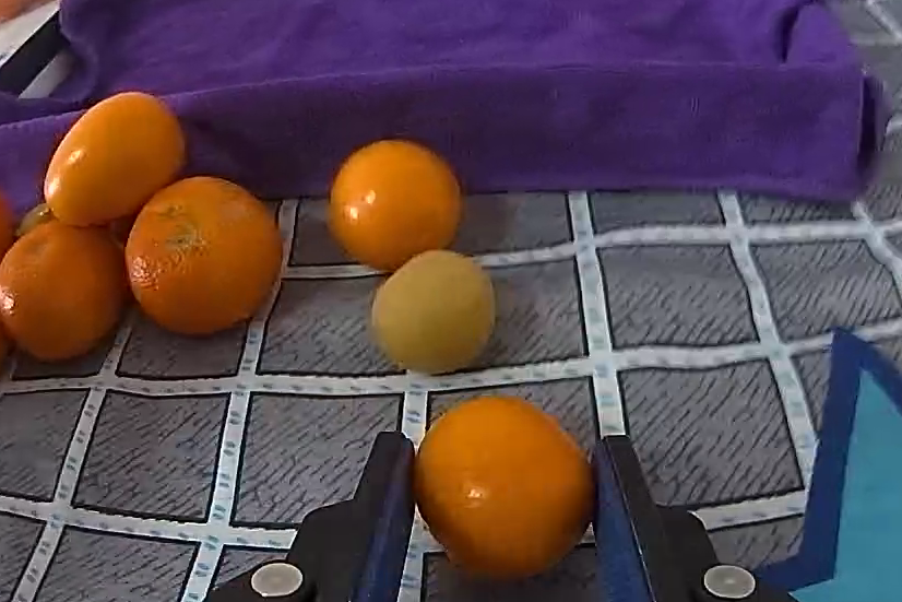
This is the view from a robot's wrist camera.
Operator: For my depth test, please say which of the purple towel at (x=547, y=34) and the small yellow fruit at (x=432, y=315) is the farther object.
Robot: the purple towel
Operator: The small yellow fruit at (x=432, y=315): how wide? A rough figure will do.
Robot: approx. 3 cm
